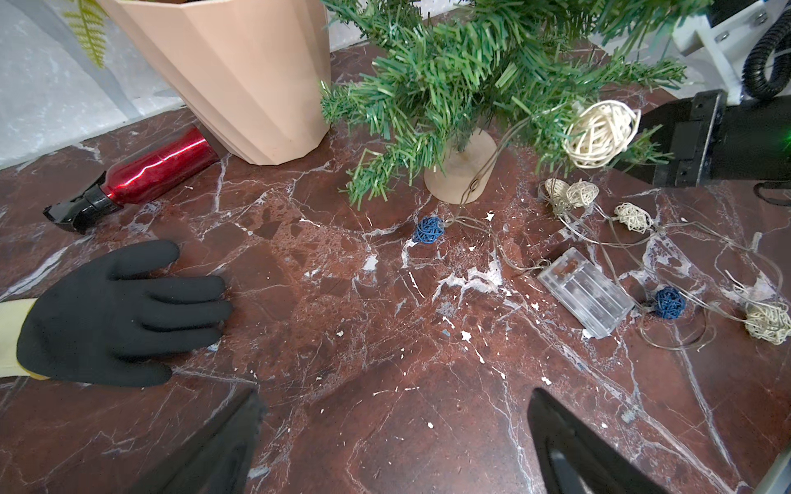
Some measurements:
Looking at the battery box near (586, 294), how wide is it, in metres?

0.054 metres

